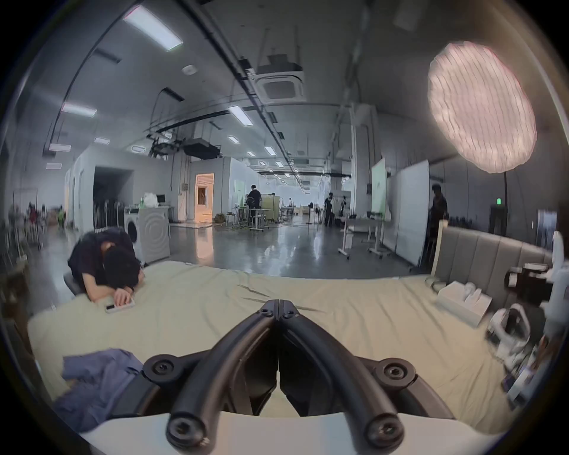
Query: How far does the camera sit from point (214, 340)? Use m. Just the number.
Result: 0.41
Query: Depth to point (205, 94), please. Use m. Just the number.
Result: 3.73
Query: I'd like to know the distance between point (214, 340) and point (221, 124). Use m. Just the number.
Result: 7.58
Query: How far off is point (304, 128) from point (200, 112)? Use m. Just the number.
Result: 4.29
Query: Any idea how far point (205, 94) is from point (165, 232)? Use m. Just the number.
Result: 4.48
